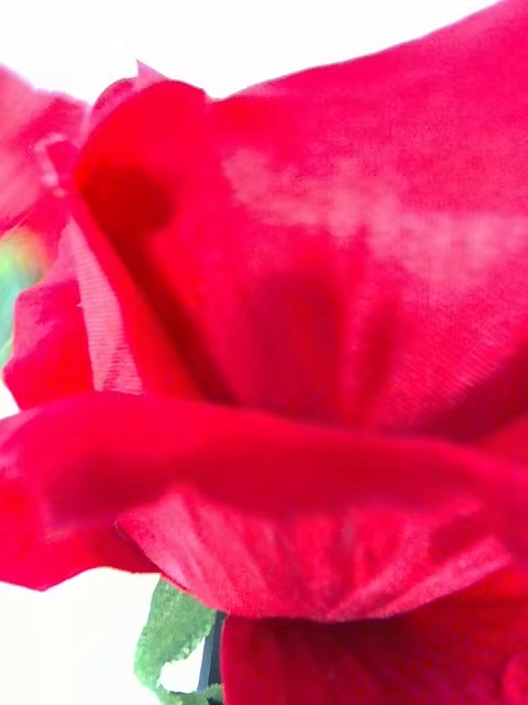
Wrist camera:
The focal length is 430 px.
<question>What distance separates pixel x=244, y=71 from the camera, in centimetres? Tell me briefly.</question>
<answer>Depth: 18.0 centimeters.</answer>
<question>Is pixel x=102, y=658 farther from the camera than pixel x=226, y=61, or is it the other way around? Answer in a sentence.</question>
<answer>Pixel x=102, y=658 sits farther back.</answer>
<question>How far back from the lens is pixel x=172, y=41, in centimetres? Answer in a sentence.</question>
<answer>Its depth is about 17.6 centimeters.</answer>
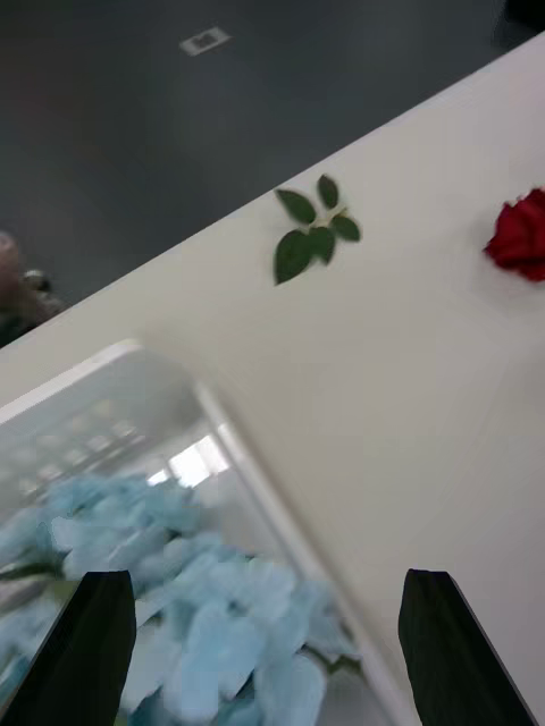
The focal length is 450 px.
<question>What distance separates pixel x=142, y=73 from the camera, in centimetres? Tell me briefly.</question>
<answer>Depth: 224.7 centimeters.</answer>
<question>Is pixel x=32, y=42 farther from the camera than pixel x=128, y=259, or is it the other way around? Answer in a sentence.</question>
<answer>Pixel x=32, y=42 sits farther back.</answer>
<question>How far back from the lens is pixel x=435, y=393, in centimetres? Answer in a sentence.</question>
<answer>Its depth is about 44.2 centimeters.</answer>
